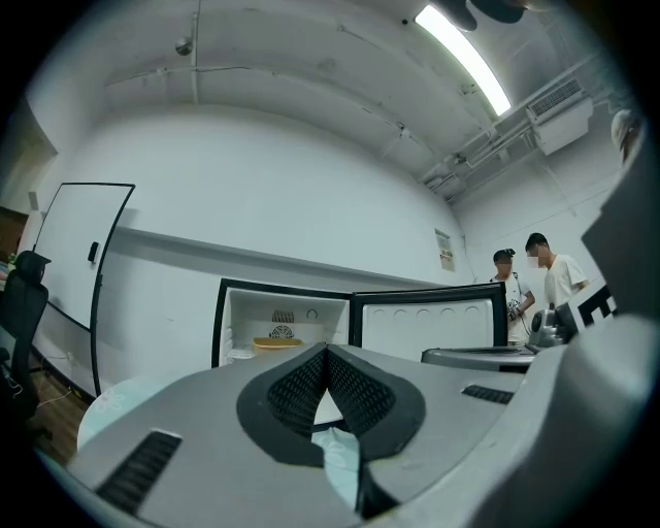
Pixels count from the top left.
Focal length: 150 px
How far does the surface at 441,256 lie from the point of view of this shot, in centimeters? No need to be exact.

170 centimeters from the camera.

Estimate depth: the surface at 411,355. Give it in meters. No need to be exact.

0.33 meters from the camera.

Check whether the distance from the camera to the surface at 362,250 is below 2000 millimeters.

yes

